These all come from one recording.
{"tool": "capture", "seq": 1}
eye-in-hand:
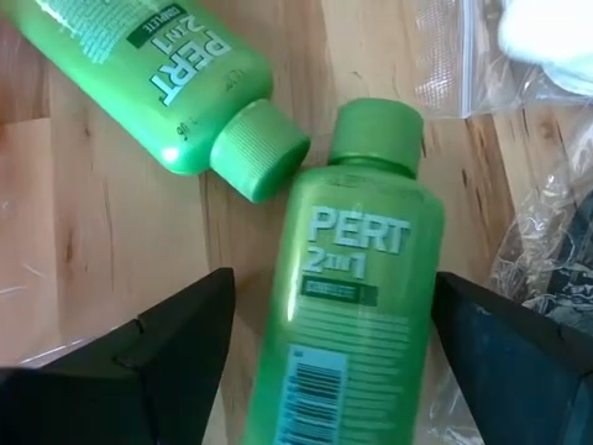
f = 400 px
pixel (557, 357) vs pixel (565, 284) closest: pixel (557, 357)
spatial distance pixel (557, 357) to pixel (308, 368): 0.04 m
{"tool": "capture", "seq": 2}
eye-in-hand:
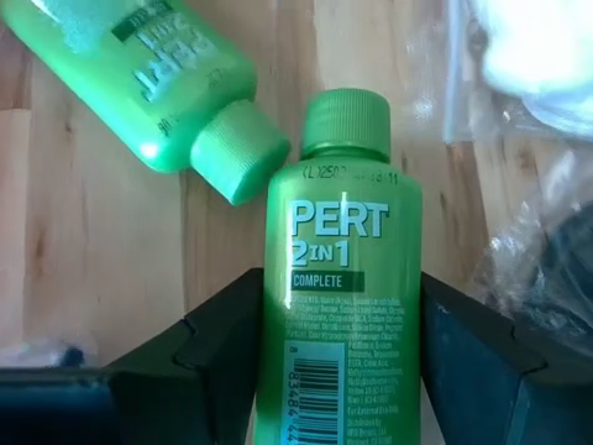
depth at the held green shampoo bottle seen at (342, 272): 0.08 m
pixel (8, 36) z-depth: 0.12 m
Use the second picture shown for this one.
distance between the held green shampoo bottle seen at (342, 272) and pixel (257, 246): 0.03 m
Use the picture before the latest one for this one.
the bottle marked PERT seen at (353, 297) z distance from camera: 0.08 m
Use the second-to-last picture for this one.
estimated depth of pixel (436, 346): 0.10 m
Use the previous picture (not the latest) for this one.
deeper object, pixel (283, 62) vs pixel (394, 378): pixel (283, 62)
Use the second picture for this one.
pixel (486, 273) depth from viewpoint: 0.11 m
